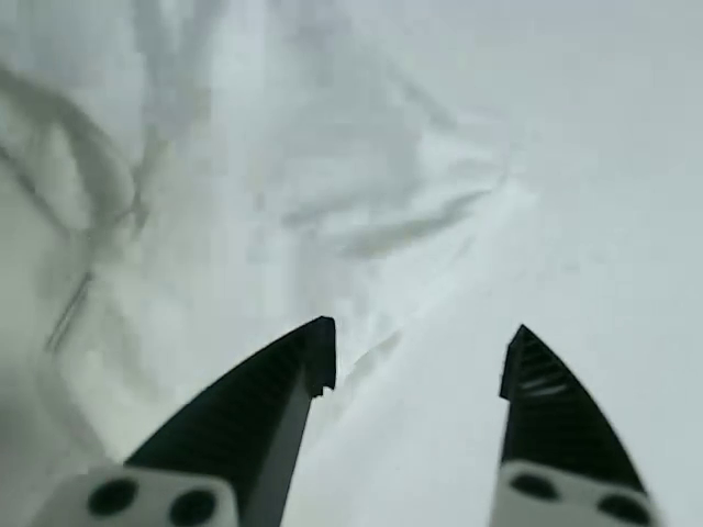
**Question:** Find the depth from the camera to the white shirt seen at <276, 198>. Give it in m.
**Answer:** about 0.249 m

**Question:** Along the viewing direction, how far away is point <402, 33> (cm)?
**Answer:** about 29.1 cm

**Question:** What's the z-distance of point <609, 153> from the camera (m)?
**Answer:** about 0.347 m

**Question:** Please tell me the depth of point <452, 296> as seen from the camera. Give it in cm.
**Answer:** about 28.0 cm

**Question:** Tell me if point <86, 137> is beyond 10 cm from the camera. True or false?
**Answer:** true

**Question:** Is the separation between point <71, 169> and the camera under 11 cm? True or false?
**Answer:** false

